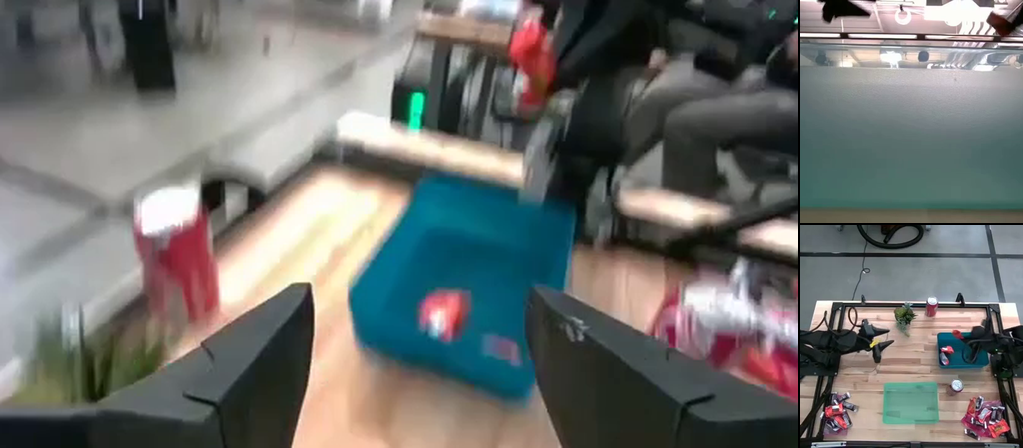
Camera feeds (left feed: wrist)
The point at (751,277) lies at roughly 59.6 centimeters from the camera.
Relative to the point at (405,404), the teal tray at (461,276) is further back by 15.1 centimeters.
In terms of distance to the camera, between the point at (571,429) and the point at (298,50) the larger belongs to the point at (298,50).
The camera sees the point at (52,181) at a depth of 222.9 centimeters.
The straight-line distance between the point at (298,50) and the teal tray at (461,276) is 401.8 centimeters.
